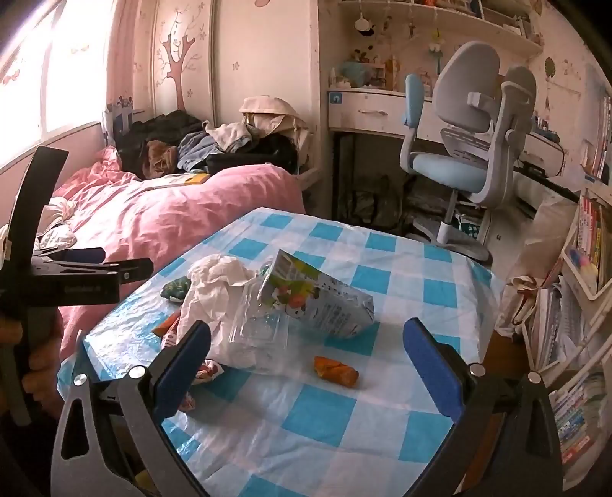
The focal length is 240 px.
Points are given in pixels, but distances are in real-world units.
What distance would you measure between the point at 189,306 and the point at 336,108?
102.6cm

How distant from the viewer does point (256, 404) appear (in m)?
0.193

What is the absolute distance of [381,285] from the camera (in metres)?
0.336

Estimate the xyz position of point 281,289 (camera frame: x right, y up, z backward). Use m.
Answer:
(-0.024, -0.032, -0.225)

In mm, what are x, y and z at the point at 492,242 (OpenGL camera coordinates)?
(844, 63, -821)

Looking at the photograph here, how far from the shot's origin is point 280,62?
2.702ft

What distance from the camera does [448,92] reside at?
452 mm

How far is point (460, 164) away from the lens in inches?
21.78

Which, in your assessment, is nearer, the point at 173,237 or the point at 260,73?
the point at 173,237

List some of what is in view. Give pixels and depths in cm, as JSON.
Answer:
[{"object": "table", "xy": [344, 412], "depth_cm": 18.5}, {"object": "carton", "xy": [325, 301], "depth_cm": 23.5}, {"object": "bottle", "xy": [264, 328], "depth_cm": 23.5}, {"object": "paper", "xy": [217, 290], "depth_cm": 27.4}, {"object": "orange wrapper", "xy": [337, 371], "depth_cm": 21.1}]

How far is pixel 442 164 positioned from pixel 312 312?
0.636m

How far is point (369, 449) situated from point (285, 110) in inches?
40.21

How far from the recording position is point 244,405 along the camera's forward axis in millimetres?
190

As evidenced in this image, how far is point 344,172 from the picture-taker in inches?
51.47

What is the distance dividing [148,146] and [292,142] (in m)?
0.776

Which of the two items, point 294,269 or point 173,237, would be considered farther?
point 173,237

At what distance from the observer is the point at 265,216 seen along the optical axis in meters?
0.524

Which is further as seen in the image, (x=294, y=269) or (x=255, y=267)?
(x=255, y=267)
